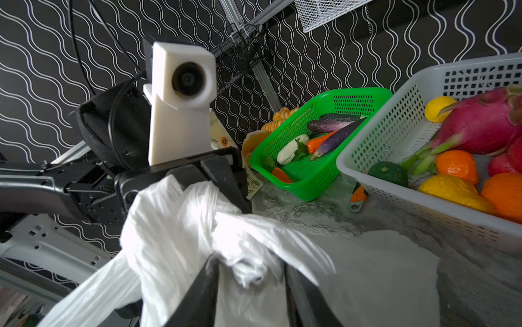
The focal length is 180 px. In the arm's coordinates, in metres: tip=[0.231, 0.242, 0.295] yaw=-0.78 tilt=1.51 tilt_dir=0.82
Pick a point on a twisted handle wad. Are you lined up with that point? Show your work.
Twisted handle wad: at (254, 269)
Where the gripper would land if it went straight down: below the image
Offset right in the image: about 0.008 m
Offset up in the image: about -0.009 m (as if seen from straight overhead; perspective puts the point's pixel above the landing spot)
Image right, in the arm's axes = (cos(yaw), sin(yaw)) = (cos(-0.78), sin(-0.78)) = (0.711, -0.703)
Image up, in the arm's axes = (-sin(yaw), cos(yaw)) = (0.703, 0.711)
Move = offset right * image right + offset up * image up = 0.008 * (0.711, -0.703) + (-0.009) * (0.703, 0.711) = (-0.001, -0.012) m
Goal = tip + move = (0.231, 0.242) + (-0.001, -0.012) = (0.230, 0.230) m
Distance to move = sqrt((-0.001)^2 + (-0.012)^2) = 0.012 m
Lined up (within 0.02 m)? 0.012 < 0.02, so yes
